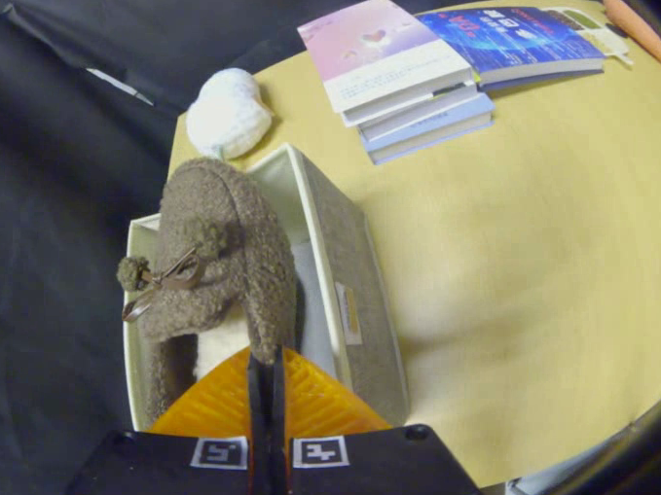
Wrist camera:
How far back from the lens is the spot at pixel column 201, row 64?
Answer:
Estimated at 58.5 cm.
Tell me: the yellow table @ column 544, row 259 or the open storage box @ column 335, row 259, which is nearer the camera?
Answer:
Closer: the open storage box
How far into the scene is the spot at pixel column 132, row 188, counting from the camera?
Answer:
Looks like 60.3 cm.
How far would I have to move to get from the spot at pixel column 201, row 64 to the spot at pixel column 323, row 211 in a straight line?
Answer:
Roughly 65.9 cm in a straight line.
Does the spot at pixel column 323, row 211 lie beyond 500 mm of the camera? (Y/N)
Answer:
N
